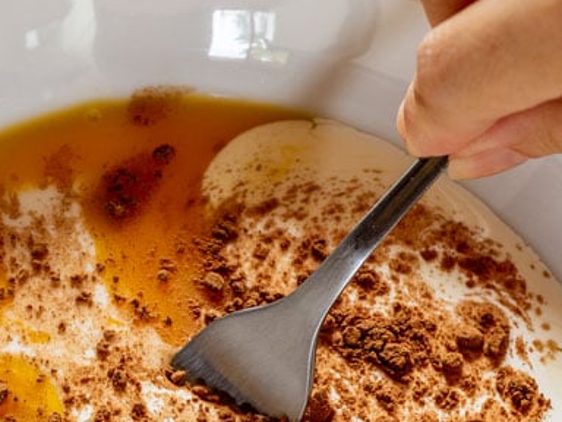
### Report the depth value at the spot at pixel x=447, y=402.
around 33.1cm

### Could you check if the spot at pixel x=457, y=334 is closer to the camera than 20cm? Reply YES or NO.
NO

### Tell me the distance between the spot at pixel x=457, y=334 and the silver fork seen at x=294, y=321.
around 3.0cm

